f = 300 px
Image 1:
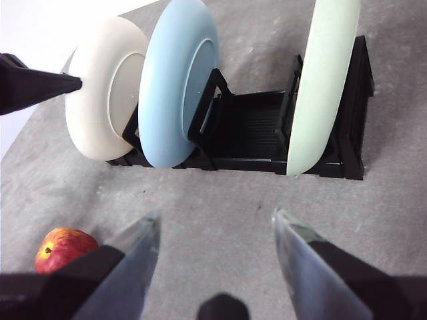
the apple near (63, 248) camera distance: 15.0 inches
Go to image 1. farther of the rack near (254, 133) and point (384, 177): the rack near (254, 133)
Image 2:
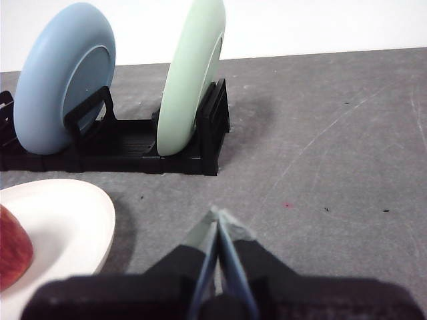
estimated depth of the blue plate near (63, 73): 12.5 inches
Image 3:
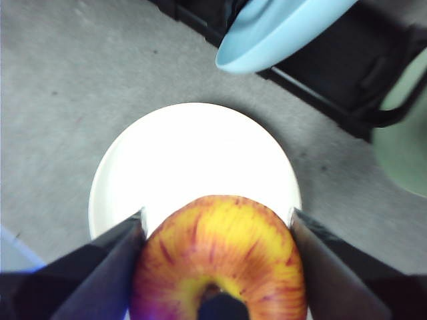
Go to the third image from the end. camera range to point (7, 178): 27.2 inches
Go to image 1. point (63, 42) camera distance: 36.1 inches
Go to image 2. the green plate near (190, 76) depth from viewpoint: 10.7 inches
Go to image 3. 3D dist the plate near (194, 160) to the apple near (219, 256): 8.8 inches
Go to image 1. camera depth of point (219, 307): 12.0 inches
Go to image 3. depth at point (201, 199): 4.4 inches
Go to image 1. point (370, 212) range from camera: 11.1 inches
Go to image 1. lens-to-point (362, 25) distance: 15.6 inches
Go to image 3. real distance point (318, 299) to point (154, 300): 2.1 inches
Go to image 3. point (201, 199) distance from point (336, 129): 9.3 inches
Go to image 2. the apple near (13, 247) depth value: 9.4 inches
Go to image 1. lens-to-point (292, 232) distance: 4.2 inches
